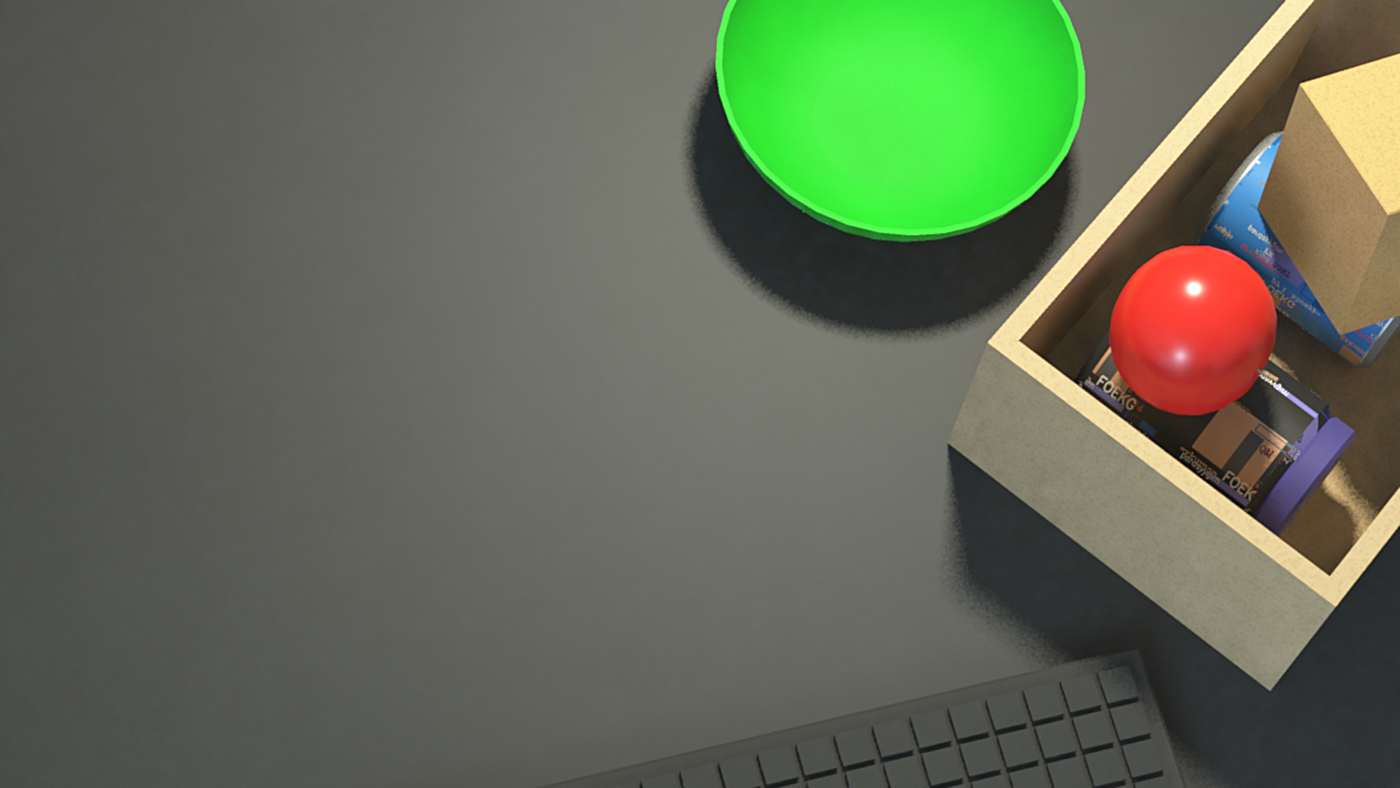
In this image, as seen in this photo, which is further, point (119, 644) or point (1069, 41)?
point (1069, 41)

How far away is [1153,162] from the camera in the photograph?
1544 millimetres

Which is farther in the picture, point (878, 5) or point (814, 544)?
point (878, 5)

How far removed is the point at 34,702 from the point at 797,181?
46.2cm

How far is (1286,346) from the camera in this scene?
64.63 inches

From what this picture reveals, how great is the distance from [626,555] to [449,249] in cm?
18.7

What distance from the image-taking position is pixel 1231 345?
1471 mm

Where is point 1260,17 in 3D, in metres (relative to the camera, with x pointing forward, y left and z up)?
(1.724, -0.301, 0.202)

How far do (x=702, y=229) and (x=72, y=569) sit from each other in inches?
14.22

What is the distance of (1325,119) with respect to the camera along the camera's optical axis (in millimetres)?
1505

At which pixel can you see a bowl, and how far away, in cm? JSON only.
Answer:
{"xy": [902, 106], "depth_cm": 167.8}

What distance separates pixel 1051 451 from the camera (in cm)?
153.6

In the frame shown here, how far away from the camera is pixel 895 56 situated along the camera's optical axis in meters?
1.69

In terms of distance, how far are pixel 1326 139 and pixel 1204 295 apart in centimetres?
10.5

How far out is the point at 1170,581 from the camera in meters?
1.55

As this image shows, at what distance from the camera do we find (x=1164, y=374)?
1.48 meters

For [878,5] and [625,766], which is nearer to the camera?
[625,766]

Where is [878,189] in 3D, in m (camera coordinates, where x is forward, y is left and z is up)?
(1.656, -0.092, 0.106)
